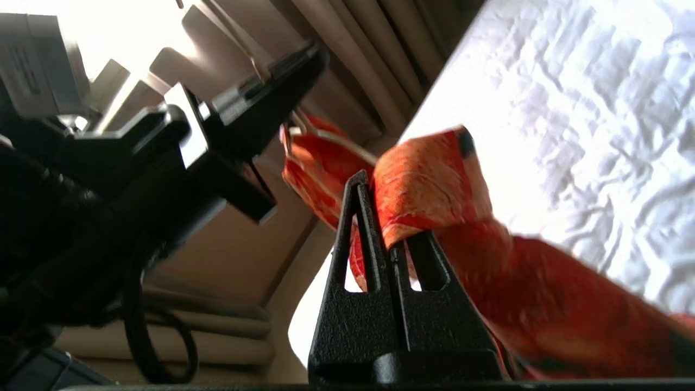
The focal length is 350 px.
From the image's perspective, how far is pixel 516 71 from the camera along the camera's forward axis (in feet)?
3.07

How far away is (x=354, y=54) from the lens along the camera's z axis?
5.150 feet

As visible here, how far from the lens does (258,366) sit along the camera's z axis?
1679mm

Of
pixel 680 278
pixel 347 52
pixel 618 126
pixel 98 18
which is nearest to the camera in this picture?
pixel 680 278

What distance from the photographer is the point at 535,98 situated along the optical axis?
87.7 centimetres

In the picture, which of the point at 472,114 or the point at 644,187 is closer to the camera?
the point at 644,187

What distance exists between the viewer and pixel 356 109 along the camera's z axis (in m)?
1.96

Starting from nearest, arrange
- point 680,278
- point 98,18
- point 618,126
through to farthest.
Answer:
point 680,278 → point 618,126 → point 98,18

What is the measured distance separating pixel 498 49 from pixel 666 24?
0.37 metres

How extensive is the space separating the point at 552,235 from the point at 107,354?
4.333 feet

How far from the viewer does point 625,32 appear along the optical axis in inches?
32.22

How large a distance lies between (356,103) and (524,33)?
1.07m

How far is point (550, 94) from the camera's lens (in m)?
0.86

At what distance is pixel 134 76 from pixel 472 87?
112.8 cm

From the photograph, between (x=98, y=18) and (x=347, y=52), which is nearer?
(x=98, y=18)

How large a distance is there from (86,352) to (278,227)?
0.93 meters

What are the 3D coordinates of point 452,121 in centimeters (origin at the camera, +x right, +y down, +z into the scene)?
(29.0, -21.7, 98.2)

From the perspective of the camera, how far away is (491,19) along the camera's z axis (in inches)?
41.59

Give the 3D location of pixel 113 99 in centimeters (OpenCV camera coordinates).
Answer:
(-79.5, -33.5, 116.9)

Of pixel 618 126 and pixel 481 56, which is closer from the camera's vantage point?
pixel 618 126

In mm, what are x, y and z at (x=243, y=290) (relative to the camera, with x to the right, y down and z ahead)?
(-524, 456, 1737)

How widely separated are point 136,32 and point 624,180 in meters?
1.51

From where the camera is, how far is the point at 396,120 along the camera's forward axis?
1.88 meters
